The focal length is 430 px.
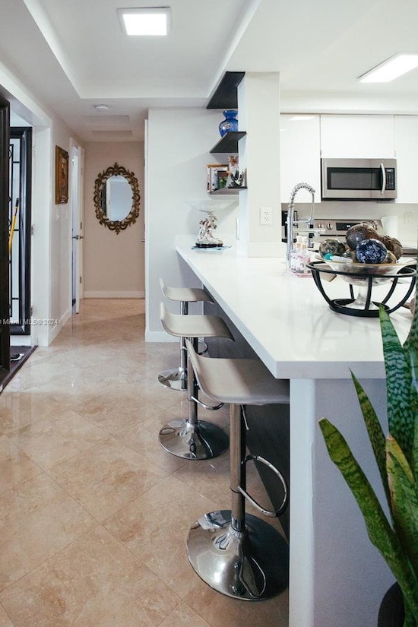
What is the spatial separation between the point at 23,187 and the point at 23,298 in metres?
1.04

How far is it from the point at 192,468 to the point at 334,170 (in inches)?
134

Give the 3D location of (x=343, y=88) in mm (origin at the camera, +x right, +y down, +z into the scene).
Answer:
(1237, -2075, 4061)

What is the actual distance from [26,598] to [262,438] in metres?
1.11

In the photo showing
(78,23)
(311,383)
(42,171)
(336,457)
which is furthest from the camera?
(42,171)

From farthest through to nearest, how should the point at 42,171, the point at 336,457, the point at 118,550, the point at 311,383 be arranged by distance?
1. the point at 42,171
2. the point at 118,550
3. the point at 311,383
4. the point at 336,457

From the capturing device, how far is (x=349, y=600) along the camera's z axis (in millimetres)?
901

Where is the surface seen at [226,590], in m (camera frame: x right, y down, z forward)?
(0.05, 0.86, 1.33)

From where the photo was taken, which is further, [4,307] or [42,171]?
[42,171]

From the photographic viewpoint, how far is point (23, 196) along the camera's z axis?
13.2 feet

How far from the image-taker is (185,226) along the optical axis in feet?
14.4

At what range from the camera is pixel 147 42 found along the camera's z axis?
3.02 m

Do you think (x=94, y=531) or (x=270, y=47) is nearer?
(x=94, y=531)

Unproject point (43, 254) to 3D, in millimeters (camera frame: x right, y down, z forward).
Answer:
(-1579, -558, 4127)

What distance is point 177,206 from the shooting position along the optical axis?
14.3ft

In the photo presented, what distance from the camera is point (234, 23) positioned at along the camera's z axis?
271 centimetres

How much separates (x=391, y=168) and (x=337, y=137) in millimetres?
615

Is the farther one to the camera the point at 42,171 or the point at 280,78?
the point at 42,171

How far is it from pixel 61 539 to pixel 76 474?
0.44 metres

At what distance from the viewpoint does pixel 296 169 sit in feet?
14.2

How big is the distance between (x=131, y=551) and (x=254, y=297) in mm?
992

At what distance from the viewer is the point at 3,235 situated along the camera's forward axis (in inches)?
123

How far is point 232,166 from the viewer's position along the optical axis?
12.4 feet
